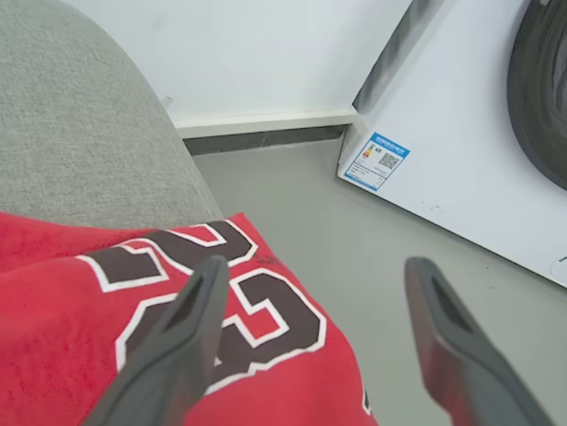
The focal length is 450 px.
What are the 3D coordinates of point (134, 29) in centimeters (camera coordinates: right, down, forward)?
(-16.0, -19.9, 51.2)

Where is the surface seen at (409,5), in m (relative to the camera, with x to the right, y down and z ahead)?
(0.176, -0.288, 0.636)

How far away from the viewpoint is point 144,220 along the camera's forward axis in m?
0.208

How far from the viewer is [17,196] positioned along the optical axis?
18.8cm

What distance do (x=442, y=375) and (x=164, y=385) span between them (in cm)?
4.9

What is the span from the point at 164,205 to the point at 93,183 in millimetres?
32

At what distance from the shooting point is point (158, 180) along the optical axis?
22.7 centimetres

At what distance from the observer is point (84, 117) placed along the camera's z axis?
9.19 inches

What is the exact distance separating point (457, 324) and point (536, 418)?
0.022 m

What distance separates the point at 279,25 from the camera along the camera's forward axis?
1.919 ft

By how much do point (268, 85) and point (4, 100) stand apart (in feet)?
1.547

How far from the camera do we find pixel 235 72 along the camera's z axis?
2.015ft

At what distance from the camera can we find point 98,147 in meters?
0.224

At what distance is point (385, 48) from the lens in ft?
2.257

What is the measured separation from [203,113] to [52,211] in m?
0.483

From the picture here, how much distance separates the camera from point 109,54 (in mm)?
278

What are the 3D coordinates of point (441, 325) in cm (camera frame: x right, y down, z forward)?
(3.0, 2.1, 8.1)

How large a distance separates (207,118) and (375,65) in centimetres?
27.2
